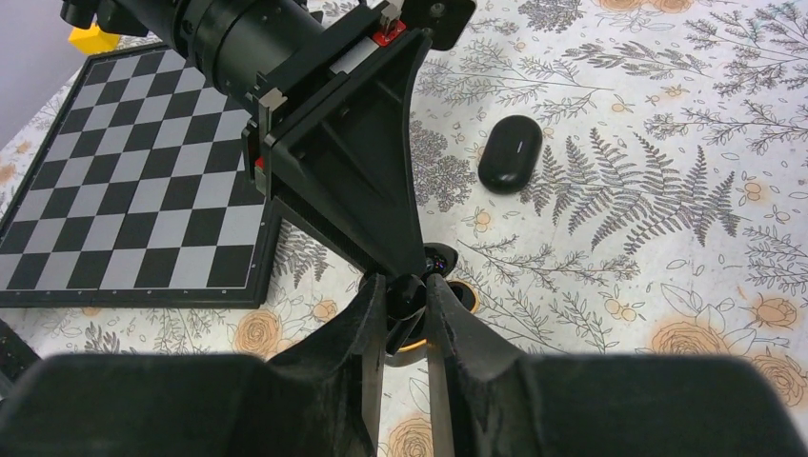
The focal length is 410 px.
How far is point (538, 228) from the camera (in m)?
0.296
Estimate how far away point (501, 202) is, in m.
0.311
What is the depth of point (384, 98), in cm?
19.2
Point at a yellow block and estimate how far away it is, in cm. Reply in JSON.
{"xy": [93, 42], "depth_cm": 52.6}
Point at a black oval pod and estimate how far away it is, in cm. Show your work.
Pixel: (512, 149)
Opposite edges: (486, 145), (534, 163)
Apparent size = sqrt((534 - 486)**2 + (163 - 145)**2) = 51 px
Physical size ~ 3.8 cm
Depth = focal length * physical size / apparent size = 410 * 3.8 / 51 = 30.5 cm
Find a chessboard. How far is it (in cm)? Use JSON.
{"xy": [141, 226], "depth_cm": 36.2}
